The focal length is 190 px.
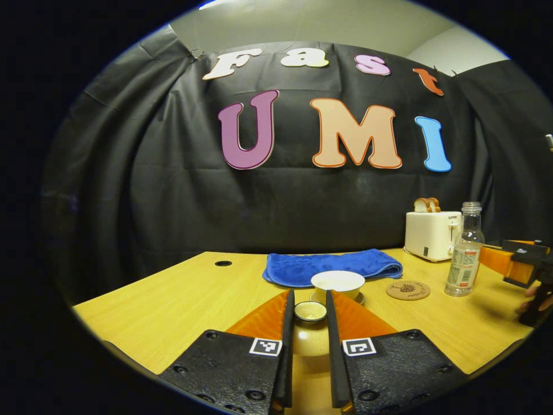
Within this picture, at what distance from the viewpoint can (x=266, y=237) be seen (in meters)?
0.651

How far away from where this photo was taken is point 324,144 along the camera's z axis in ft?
1.911

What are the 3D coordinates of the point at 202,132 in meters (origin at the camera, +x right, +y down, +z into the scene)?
(-0.322, -0.347, 0.671)

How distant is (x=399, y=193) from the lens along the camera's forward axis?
55.8 centimetres

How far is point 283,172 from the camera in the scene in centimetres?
62.1

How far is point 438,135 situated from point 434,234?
55.6 cm

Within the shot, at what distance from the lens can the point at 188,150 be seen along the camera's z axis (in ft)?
2.206

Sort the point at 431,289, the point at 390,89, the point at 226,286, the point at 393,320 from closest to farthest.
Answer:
the point at 393,320 < the point at 431,289 < the point at 226,286 < the point at 390,89

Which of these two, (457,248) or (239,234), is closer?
(457,248)

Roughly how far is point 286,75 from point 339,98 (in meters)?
0.274

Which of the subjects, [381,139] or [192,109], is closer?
[381,139]

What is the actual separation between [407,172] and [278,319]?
703 millimetres

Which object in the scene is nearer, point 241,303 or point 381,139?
point 241,303

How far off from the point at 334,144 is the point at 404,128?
330mm

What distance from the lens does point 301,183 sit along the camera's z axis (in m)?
0.613

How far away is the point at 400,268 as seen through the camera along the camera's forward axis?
334mm

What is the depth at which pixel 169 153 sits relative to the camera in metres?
0.640

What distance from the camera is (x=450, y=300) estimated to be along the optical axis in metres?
0.166

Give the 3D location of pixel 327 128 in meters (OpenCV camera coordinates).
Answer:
(0.168, -0.319, 0.576)

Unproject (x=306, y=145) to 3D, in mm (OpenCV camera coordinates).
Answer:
(97, -246, 603)

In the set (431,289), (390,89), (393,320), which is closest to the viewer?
(393,320)

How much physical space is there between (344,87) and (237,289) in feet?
2.871

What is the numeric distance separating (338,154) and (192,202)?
579 mm
